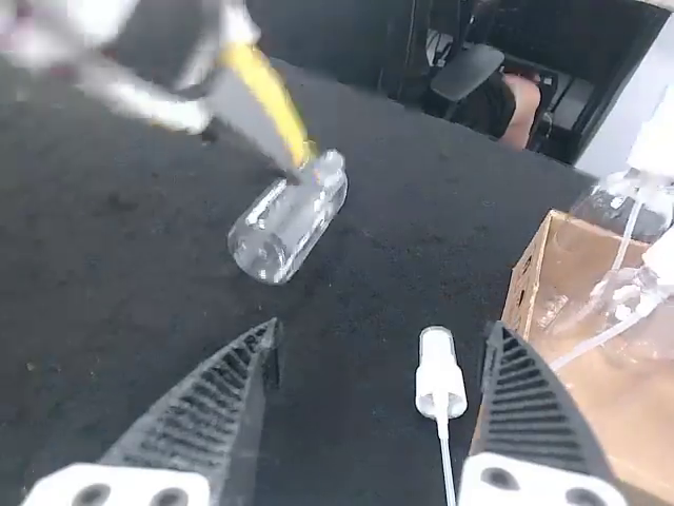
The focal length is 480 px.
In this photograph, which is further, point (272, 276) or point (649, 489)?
point (272, 276)

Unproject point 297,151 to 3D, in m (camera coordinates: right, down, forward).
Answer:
(-0.013, -0.036, 0.179)

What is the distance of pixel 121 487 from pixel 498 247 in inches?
10.50

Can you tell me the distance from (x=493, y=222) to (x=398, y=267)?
3.18 inches

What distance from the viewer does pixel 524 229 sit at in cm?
31.4

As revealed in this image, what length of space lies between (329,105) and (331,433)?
0.260 m

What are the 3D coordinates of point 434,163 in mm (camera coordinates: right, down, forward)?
(75, -61, 348)

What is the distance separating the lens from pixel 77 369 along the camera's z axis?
213 millimetres

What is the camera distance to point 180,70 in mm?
126

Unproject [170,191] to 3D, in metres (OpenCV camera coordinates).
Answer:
(-0.099, -0.035, 0.294)

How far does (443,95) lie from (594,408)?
0.536 metres

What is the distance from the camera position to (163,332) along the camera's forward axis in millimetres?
229

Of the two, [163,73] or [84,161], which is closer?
[163,73]

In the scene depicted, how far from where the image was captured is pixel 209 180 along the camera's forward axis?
0.305 m

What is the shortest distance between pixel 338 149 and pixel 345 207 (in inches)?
2.36

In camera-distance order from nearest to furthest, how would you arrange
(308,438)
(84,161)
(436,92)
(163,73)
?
(163,73)
(308,438)
(84,161)
(436,92)

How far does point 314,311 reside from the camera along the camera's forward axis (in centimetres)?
24.9

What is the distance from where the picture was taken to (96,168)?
30.0cm

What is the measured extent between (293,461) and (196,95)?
14.8 centimetres

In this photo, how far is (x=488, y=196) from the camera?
13.00 inches

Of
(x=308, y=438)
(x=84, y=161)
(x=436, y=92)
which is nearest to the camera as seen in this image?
(x=308, y=438)

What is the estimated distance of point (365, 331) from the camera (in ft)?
0.803

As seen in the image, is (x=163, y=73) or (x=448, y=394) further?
(x=448, y=394)
